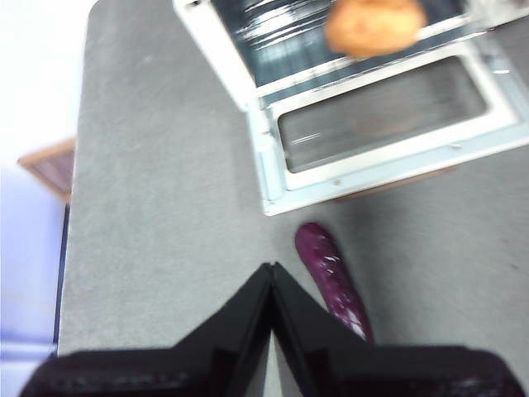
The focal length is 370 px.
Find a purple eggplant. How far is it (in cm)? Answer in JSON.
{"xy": [332, 282], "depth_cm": 37.3}
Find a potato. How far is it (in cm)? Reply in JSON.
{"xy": [374, 25], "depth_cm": 34.3}
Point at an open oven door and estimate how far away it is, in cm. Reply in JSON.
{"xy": [388, 124], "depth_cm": 46.2}
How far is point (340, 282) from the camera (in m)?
0.373
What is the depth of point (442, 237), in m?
0.395
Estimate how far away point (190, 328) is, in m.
0.448
